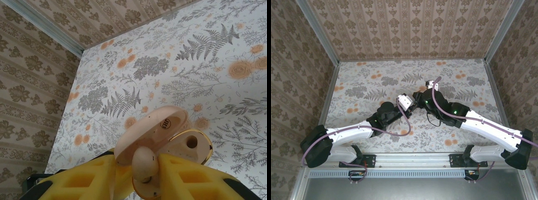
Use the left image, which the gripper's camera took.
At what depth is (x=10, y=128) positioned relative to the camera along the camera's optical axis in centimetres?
58.0

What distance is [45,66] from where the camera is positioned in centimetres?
70.8

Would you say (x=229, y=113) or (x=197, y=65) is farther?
(x=197, y=65)

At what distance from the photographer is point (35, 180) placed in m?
0.126

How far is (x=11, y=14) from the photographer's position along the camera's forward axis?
62.0 cm

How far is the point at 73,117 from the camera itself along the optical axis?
61.9 cm

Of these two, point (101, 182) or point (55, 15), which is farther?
point (55, 15)

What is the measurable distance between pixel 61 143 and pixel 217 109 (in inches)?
21.06

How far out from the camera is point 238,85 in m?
0.335

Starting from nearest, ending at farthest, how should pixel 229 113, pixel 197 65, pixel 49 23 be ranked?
pixel 229 113, pixel 197 65, pixel 49 23

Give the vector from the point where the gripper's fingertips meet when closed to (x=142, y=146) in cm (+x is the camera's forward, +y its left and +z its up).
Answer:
(0.3, -0.3, 0.8)

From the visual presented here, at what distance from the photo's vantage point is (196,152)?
9.8 cm

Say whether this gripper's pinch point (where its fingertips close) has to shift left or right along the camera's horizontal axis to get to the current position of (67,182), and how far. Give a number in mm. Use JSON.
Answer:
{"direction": "left", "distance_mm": 28}

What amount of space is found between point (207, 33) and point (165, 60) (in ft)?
0.420

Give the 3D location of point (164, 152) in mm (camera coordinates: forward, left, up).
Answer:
(101, -19, -33)

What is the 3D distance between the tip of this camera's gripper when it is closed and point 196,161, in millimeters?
36

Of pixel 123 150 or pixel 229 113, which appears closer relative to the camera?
pixel 123 150

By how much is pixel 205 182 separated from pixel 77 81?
71.7 centimetres

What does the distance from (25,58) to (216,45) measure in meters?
0.686

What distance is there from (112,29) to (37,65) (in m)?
0.350

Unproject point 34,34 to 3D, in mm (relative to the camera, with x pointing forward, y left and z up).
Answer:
(685, 425, 279)

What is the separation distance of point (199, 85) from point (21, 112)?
633 millimetres

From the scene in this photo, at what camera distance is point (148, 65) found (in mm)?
507

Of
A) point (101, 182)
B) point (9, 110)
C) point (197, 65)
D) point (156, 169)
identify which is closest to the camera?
point (101, 182)

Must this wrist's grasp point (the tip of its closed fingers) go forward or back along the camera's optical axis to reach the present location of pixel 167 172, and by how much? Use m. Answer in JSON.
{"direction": "back", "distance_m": 0.022}

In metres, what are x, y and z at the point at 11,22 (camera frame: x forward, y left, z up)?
(0.617, 0.474, 0.296)

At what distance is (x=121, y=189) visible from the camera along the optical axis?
0.348 feet
